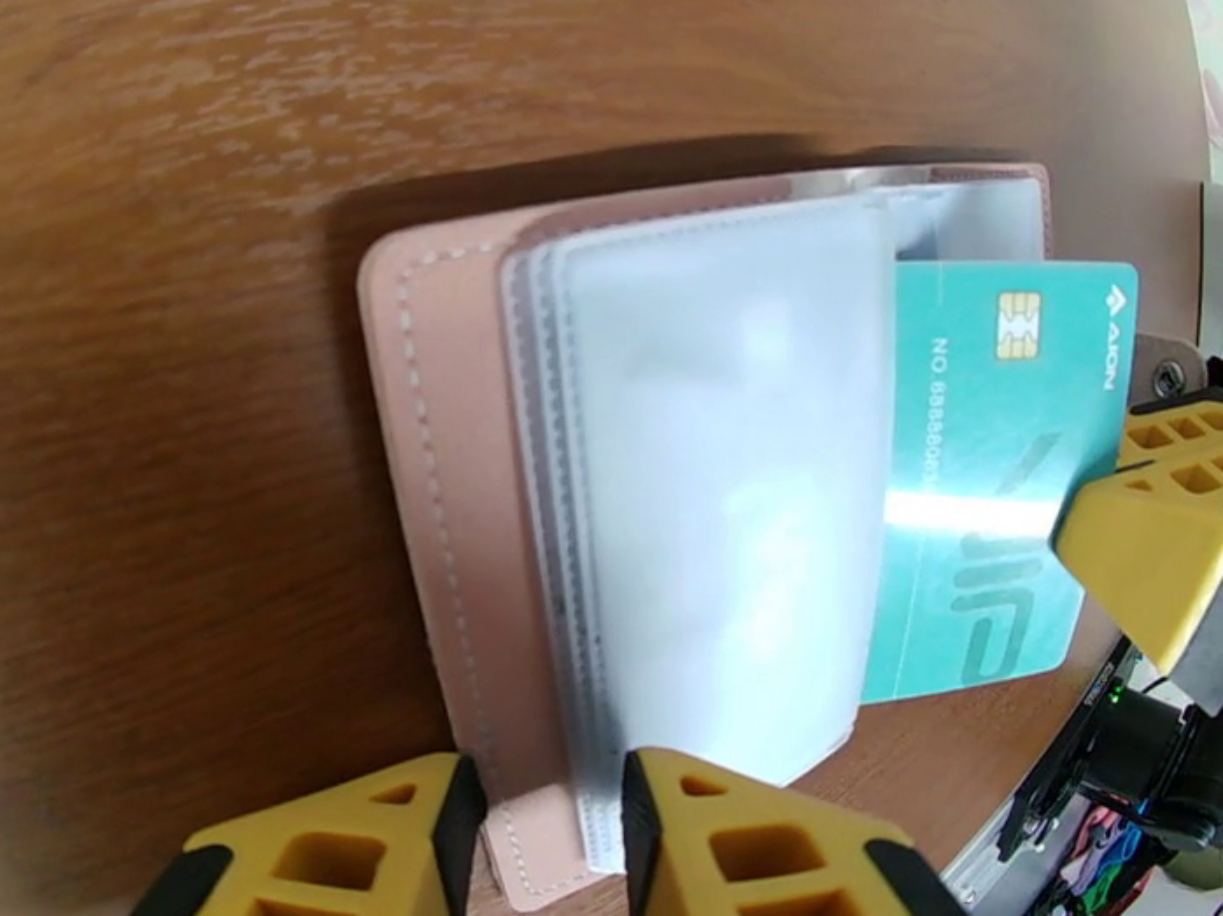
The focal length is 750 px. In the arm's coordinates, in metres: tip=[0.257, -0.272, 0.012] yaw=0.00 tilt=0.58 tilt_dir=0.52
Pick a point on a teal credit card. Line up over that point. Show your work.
Teal credit card: at (1010, 429)
Where the gripper would land: (576, 765)
Error right in the image ≈ 0.069 m
Error up in the image ≈ 0.041 m
Image right, in the arm's axes = (cos(yaw), sin(yaw)) = (cos(0.00), sin(0.00)) = (1.000, 0.000)
Image up, in the arm's axes = (-sin(yaw), cos(yaw)) = (0.000, 1.000)
Move = error right × image right + error up × image up = 0.069 × (1.000, 0.000) + 0.041 × (0.000, 1.000) = (0.069, 0.041) m
New position = tip + move = (0.257, -0.272) + (0.069, 0.041) = (0.326, -0.231) m
Distance to move = √(0.069² + 0.041²) = 0.080 m
Lined up before the move (within 0.02 m)? 0.080 ≥ 0.02, so no
